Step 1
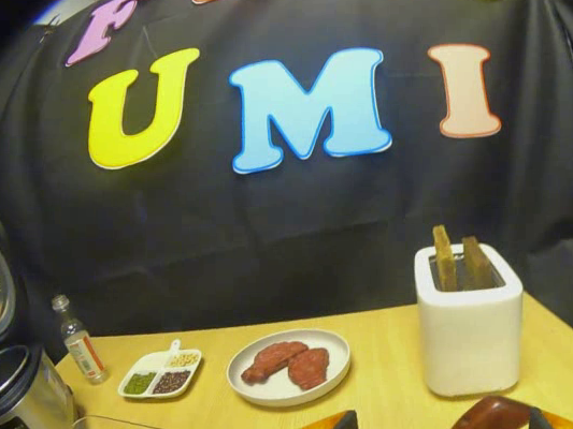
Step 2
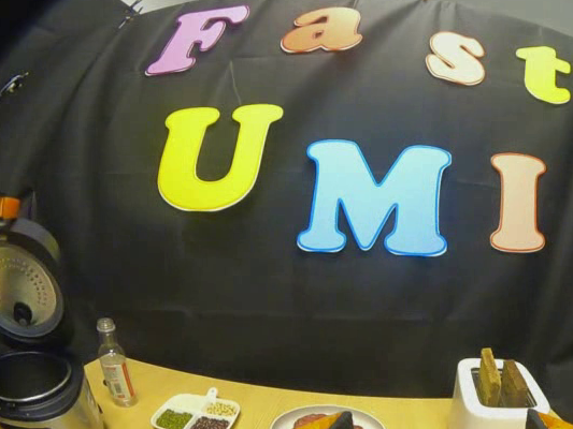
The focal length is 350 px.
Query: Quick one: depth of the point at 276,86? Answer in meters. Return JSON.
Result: {"value_m": 0.961}
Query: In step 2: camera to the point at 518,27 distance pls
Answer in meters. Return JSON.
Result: {"value_m": 0.860}
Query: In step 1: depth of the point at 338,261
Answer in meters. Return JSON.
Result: {"value_m": 0.798}
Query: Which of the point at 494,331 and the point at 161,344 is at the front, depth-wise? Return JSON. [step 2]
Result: {"value": "point at 494,331"}
